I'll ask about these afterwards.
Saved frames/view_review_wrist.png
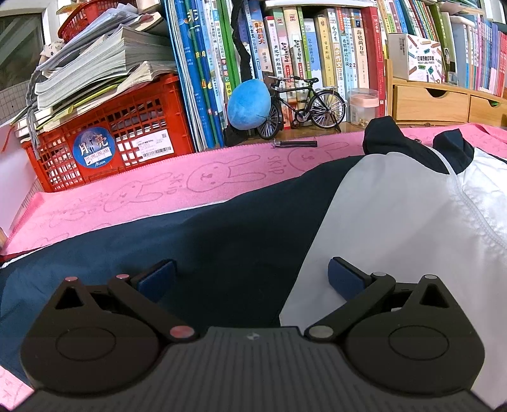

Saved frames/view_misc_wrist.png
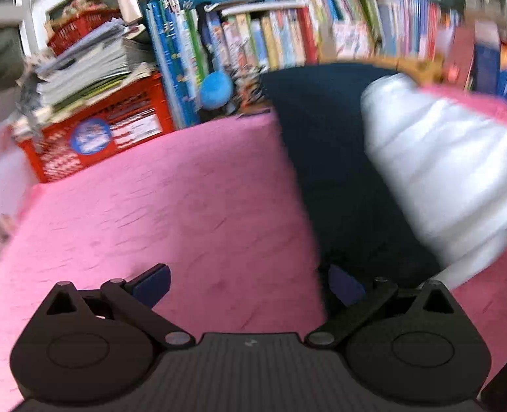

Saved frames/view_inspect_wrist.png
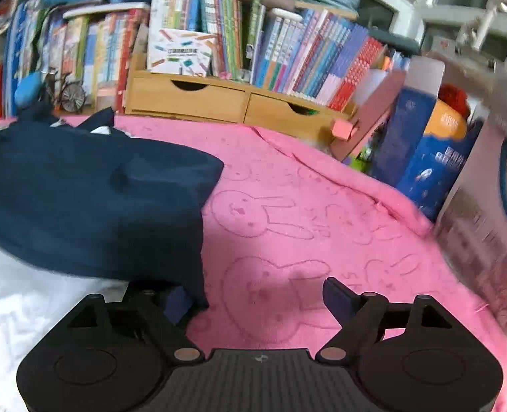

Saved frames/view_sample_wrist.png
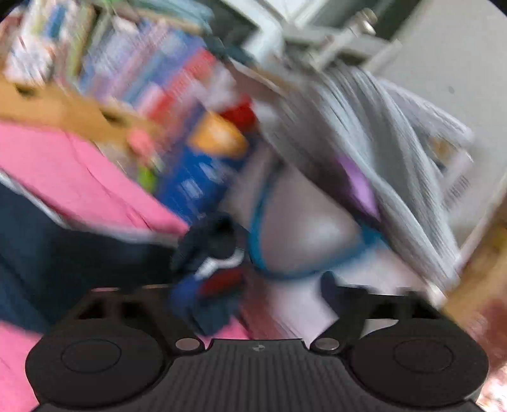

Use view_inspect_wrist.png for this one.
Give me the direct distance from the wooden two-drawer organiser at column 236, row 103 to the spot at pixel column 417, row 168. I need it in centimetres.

34 cm.

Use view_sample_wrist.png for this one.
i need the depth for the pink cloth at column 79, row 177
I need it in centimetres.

26 cm.

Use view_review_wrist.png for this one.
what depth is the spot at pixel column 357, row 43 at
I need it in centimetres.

31 cm.

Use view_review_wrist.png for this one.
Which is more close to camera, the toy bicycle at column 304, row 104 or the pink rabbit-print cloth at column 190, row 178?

The pink rabbit-print cloth.

